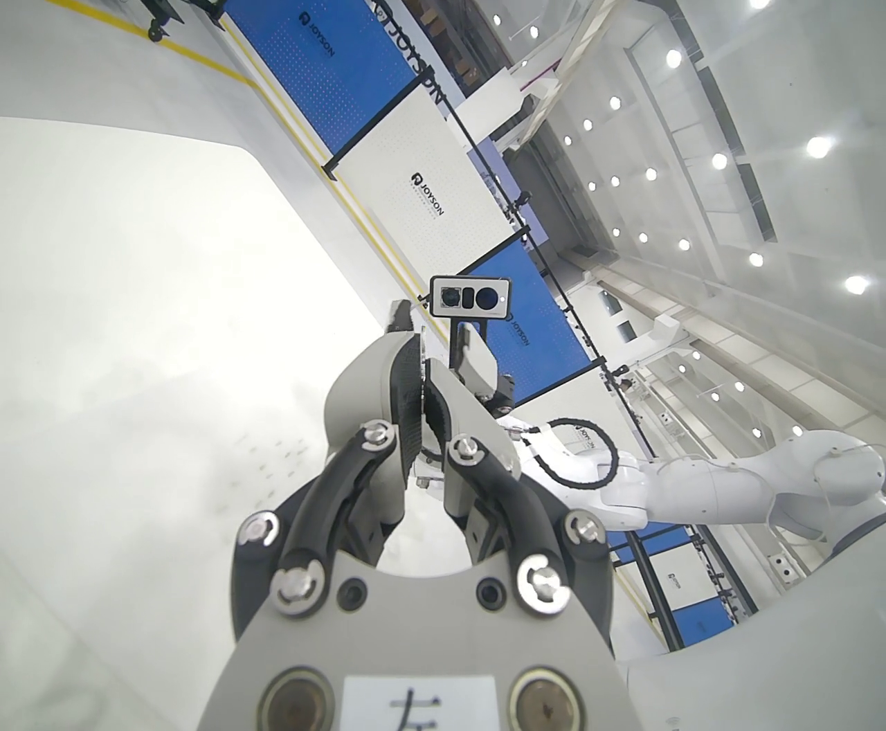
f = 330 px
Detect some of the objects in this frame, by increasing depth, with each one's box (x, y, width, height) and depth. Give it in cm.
1. blue partition panel: [226, 0, 189, 154]; 232.2 cm
2. white partition panel: [339, 87, 174, 195]; 263.8 cm
3. blue partition panel: [466, 241, 124, 163]; 308.6 cm
4. blue partition panel: [673, 597, 61, 50]; 337.6 cm

